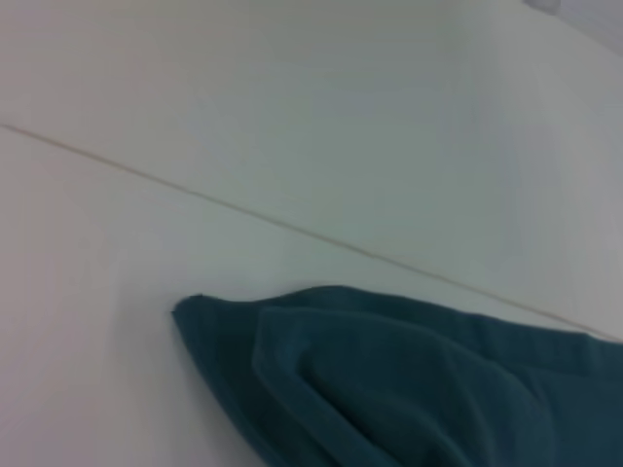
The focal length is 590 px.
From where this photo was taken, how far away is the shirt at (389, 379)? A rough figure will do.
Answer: 27 centimetres
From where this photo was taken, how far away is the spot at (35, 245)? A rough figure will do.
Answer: 24 centimetres
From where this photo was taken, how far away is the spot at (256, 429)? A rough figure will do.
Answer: 24 centimetres
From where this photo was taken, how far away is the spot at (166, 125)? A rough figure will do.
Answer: 32 centimetres
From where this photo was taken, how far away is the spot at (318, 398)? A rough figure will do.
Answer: 25 centimetres
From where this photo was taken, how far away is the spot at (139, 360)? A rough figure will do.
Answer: 23 centimetres
